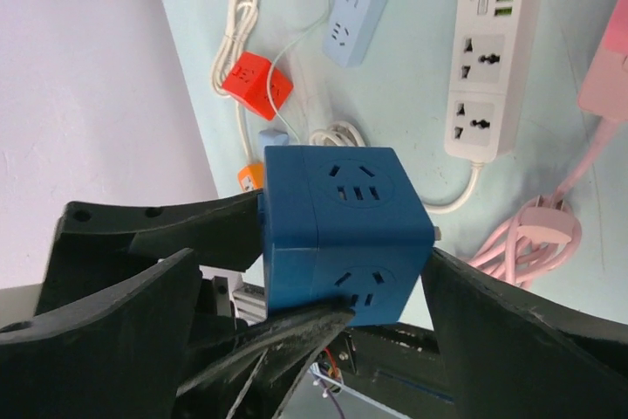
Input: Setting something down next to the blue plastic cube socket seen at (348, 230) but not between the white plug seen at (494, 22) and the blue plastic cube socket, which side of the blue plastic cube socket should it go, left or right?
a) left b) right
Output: a
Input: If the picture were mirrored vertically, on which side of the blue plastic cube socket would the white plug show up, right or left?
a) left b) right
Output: b
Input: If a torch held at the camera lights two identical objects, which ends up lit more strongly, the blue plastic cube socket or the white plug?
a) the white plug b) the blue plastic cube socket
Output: b
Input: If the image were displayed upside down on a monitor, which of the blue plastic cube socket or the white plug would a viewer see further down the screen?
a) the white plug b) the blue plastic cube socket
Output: a
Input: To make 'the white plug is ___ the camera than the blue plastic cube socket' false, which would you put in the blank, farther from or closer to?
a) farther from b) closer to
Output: b
